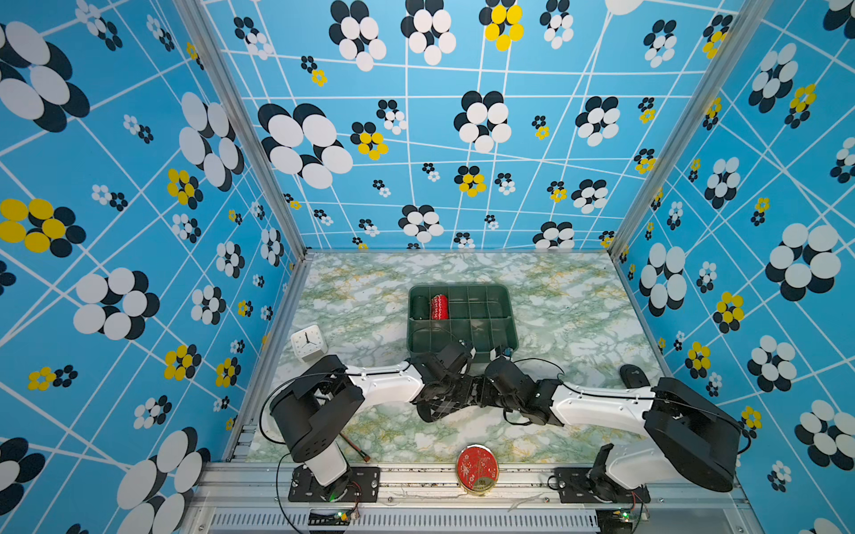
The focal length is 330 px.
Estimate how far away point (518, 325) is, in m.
1.03
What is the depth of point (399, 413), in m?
0.86
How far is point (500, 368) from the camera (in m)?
0.69
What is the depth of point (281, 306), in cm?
113.6
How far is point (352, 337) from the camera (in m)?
1.00
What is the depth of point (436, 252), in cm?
122.7
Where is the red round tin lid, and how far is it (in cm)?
(478, 467), 74.7 cm
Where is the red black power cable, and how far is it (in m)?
(367, 458), 0.789 m
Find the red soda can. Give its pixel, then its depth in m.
(439, 305), 1.000 m
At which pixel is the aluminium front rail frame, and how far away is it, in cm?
(268, 506), 72.0 cm
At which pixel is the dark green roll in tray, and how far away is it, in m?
(420, 302), 1.022 m
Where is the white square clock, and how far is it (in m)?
(309, 344), 0.953 m
